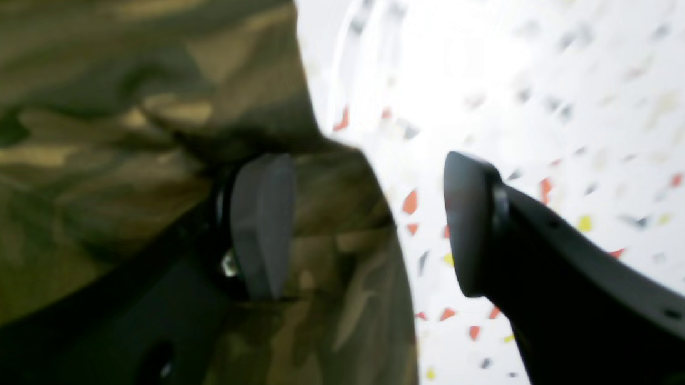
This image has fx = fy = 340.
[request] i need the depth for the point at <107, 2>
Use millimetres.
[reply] Close to 110 millimetres.
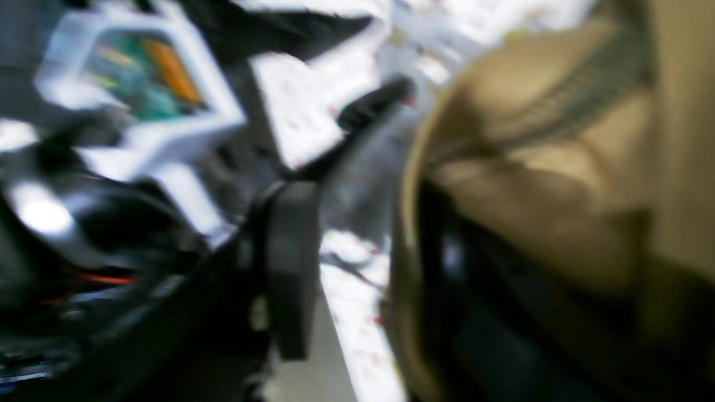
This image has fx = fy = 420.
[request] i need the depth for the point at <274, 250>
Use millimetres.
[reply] Close to 88 millimetres.
